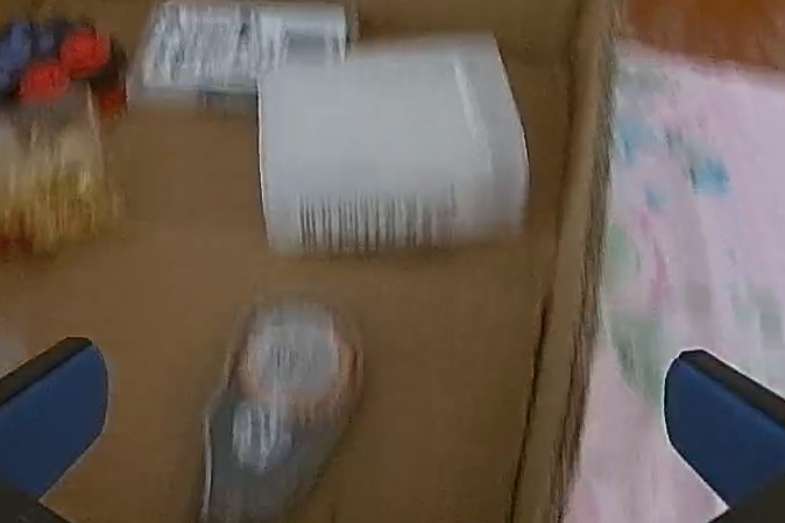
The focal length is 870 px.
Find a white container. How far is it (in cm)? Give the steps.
Location: (390, 146)
Edge pixels: (258, 158), (524, 133)
Apparent size = sqrt((524 - 258)^2 + (158 - 133)^2) = 267 px
Actual size ≈ 8.3 cm
Distance = focal length * actual size / apparent size = 870 * 8.3 / 267 = 27.0 cm
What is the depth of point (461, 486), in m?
0.237
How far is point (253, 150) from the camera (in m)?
0.320
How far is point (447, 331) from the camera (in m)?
0.269
